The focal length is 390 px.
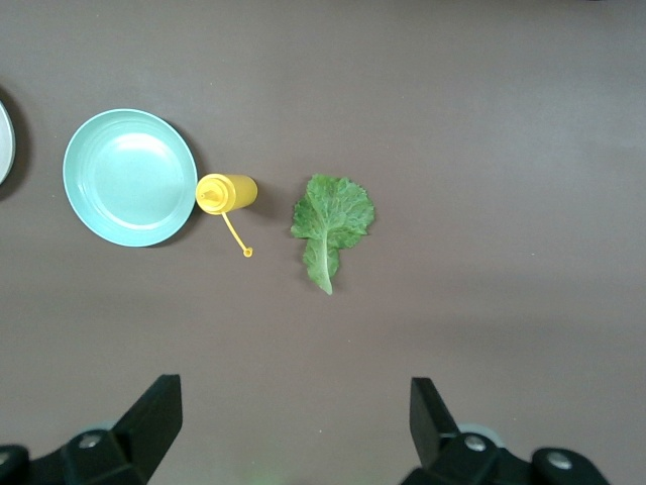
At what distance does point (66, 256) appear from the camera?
61.5cm

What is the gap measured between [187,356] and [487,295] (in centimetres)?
49.3

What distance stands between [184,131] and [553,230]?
575 mm

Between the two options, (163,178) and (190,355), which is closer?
(163,178)

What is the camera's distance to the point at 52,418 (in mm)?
669

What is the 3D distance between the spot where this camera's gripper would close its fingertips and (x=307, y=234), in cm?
42.7

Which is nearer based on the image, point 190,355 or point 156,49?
point 156,49

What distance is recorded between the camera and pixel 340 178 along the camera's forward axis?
1.916ft

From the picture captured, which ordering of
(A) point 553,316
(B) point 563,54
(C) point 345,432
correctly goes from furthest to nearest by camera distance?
(C) point 345,432
(A) point 553,316
(B) point 563,54

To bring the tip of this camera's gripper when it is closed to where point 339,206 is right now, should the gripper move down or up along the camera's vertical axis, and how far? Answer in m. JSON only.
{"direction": "up", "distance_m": 0.115}

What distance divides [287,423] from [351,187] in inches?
16.16

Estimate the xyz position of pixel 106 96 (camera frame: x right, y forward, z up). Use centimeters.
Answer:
(-32.3, 57.0, 21.7)

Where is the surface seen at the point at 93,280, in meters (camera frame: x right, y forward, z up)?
(-0.372, 0.621, -0.058)

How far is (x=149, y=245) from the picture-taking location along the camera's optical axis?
0.582 m

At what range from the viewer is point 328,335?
62.9 centimetres

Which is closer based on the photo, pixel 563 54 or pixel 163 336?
pixel 563 54

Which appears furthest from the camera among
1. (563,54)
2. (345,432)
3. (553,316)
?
(345,432)

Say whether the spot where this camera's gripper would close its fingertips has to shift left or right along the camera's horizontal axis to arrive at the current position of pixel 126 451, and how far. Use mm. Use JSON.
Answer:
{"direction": "left", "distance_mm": 47}

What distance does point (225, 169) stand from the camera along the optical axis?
1.918 feet

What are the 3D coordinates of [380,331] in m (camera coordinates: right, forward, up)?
(0.087, 0.626, -0.140)

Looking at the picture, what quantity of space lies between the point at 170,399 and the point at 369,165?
19.21 inches

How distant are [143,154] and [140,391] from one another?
0.393m

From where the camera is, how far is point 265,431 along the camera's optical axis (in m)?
0.664

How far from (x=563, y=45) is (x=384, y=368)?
544 millimetres

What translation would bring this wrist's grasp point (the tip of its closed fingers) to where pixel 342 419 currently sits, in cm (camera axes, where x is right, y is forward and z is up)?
(3.9, 49.2, -23.6)

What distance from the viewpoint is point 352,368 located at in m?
0.638

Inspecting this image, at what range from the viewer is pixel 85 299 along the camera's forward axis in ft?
2.060
